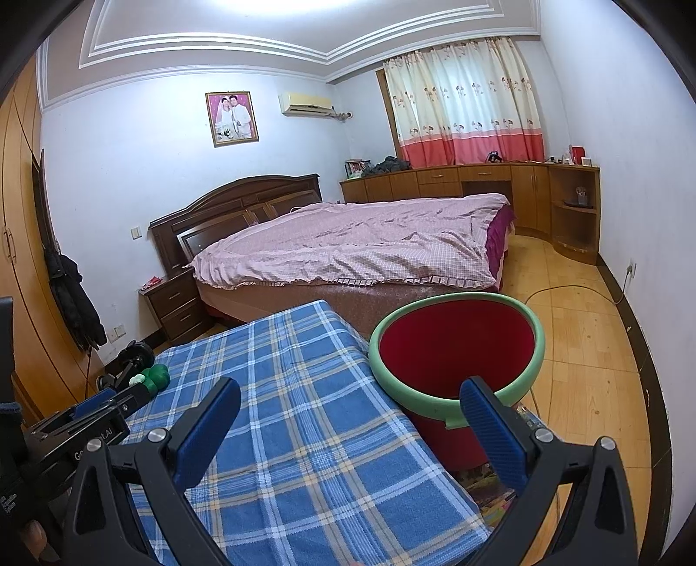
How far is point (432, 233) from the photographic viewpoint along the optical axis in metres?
1.00

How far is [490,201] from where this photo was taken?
1542 millimetres

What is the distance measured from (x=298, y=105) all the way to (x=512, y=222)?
270.4cm

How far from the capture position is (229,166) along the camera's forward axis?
222.7cm

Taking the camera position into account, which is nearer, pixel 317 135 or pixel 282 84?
pixel 282 84

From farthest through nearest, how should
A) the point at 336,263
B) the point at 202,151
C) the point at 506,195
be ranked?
the point at 506,195, the point at 202,151, the point at 336,263

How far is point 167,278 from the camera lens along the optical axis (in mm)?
1718

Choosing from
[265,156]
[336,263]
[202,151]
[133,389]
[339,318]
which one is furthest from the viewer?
[265,156]

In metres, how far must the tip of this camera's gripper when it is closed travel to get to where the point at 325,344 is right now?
0.32

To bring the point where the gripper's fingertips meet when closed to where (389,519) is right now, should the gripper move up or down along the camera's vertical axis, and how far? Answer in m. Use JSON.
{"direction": "down", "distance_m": 0.145}

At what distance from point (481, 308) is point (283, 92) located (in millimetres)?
3492

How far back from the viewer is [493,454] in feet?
0.24

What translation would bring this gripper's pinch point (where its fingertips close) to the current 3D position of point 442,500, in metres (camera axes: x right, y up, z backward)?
(0.078, -0.131, -0.042)

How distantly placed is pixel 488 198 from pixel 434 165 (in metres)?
1.45

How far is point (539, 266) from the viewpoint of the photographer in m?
1.71

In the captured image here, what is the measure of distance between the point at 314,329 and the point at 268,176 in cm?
262.1

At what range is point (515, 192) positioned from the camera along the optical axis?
224.4 cm

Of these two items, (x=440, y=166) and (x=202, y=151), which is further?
(x=440, y=166)

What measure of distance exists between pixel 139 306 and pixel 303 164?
8.060 ft

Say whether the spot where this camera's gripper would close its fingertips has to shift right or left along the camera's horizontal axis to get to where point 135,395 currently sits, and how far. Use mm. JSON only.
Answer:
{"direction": "left", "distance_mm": 165}

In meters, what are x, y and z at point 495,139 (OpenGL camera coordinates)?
(1.695, 1.887, -2.324)

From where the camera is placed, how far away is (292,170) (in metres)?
2.88

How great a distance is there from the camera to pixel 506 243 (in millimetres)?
1773

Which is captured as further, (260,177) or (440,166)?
(440,166)

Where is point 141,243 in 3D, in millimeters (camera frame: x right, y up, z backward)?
(-1722, 491, -1686)

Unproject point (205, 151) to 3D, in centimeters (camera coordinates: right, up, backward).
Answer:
(-137.4, 144.4, -198.8)

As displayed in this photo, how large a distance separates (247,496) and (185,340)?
1958mm
